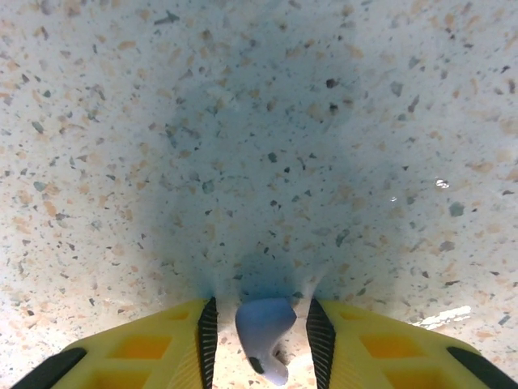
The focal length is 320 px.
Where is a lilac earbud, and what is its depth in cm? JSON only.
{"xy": [263, 325], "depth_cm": 8.5}
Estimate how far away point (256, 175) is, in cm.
7.8
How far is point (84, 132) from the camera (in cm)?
7.7
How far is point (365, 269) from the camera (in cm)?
8.5
